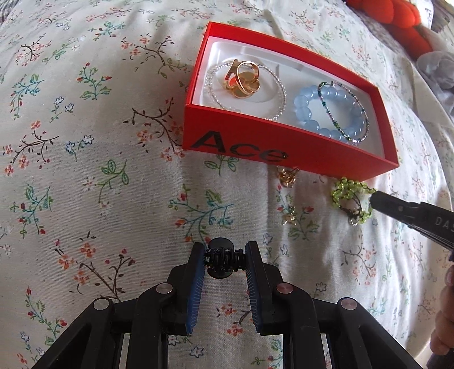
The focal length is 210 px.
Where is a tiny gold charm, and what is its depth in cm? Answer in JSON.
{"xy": [287, 177], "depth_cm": 17.5}
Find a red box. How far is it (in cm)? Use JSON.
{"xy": [212, 130], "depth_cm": 12.8}
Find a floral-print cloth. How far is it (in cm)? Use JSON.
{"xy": [104, 203], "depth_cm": 12.7}
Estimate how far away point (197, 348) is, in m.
0.115
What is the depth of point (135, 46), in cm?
15.8
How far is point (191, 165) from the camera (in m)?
0.153
